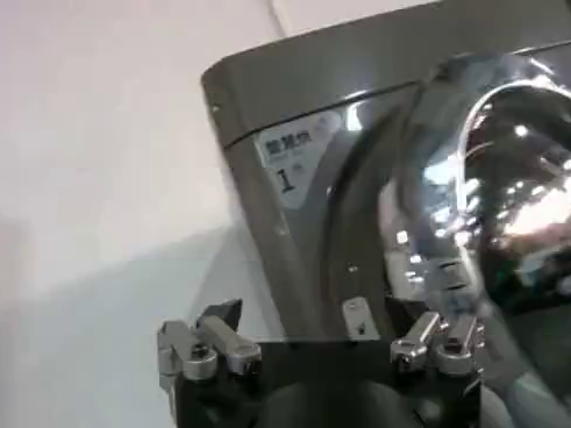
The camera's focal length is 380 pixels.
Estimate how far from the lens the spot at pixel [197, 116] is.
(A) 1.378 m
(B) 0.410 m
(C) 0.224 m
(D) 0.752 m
A

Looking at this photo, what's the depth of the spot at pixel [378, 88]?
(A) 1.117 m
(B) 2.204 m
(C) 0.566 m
C

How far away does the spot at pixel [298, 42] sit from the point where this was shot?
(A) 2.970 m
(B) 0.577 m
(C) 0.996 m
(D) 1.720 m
B

